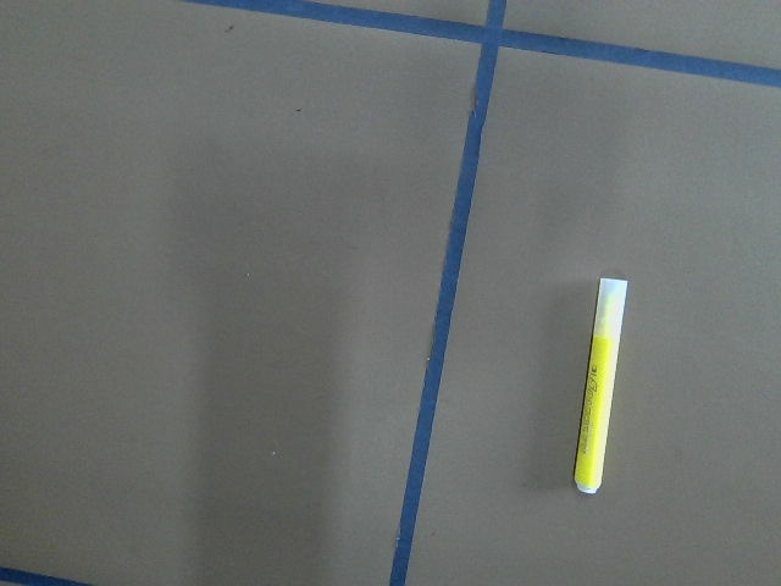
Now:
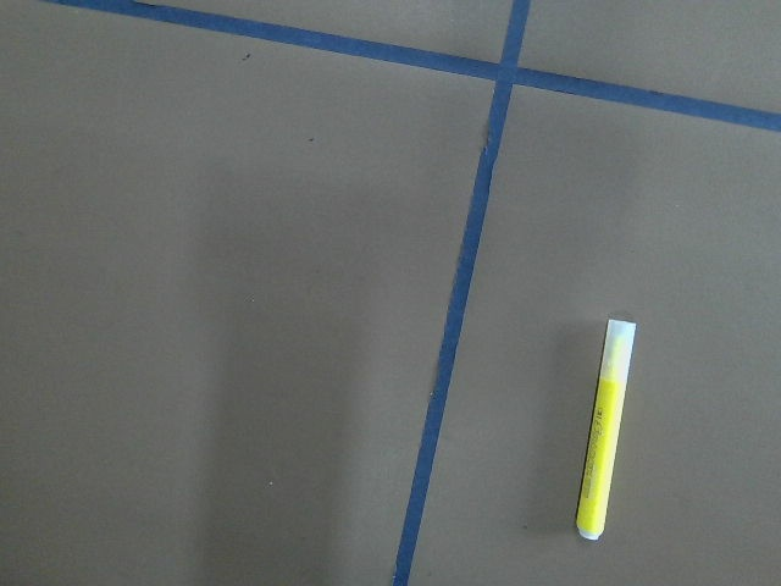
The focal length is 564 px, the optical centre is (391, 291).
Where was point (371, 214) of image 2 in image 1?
[362, 182]
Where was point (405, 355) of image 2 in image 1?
[401, 322]
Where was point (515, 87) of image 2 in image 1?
[501, 49]
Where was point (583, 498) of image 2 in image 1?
[580, 454]
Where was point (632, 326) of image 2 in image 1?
[624, 283]
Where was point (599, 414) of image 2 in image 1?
[594, 371]
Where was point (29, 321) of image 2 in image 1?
[24, 303]
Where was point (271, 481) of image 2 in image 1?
[274, 451]
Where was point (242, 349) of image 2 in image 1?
[239, 322]
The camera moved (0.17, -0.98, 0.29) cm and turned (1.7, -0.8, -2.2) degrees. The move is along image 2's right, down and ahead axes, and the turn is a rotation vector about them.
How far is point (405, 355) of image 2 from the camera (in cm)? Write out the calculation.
Match in image 1: (401, 322)
Lens distortion: small
Without the rotation = (401, 322) rotated by (-1.7, 0.8, 2.2) degrees = (407, 339)
Shift in y = 339 - 355 = -16 px
Pixels from centre = 339 - 291 = 48 px
Depth = (focal length * move down - pixels from centre * move ahead) / shift = (564 * (-0.98) - 48 * 0.29) / (-16) = (-552.72 - 13.92) / (-16) = -566.64 / (-16) = 35.4 cm
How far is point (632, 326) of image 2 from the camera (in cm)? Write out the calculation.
Match in image 1: (624, 283)
Lens distortion: small
Without the rotation = (624, 283) rotated by (-1.7, 0.8, 2.2) degrees = (633, 309)
Shift in y = 309 - 326 = -17 px
Pixels from centre = 309 - 291 = 18 px
Depth = (focal length * move down - pixels from centre * move ahead) / shift = (564 * (-0.98) - 18 * 0.29) / (-17) = (-552.72 - 5.22) / (-17) = -557.94 / (-17) = 32.8 cm
